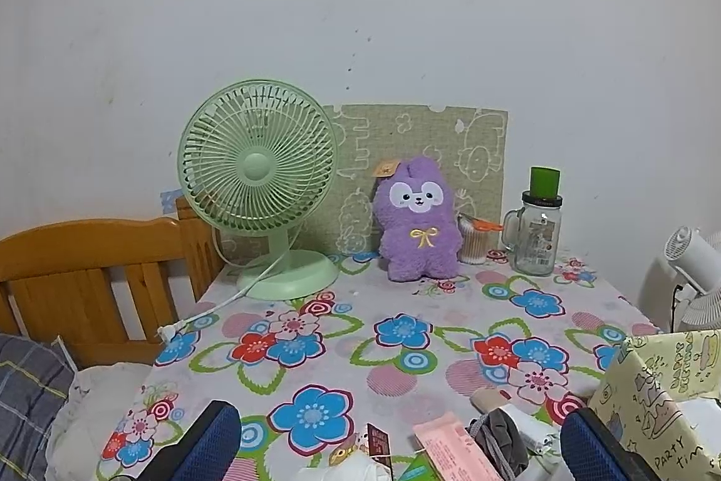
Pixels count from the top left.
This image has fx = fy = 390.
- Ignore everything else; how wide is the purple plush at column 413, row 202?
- 12.5 centimeters
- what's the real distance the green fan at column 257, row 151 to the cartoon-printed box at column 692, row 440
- 52.0 centimeters
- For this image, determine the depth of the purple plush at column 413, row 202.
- 62.1 centimeters
